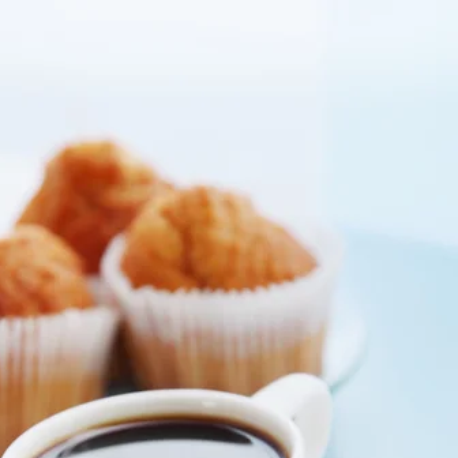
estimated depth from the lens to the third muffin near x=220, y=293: 56.2 centimetres
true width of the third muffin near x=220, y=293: 7.3 centimetres
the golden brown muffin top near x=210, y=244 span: 6.0 centimetres
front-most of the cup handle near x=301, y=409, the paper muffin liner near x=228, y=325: the cup handle
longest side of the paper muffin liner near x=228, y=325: 6.5 centimetres
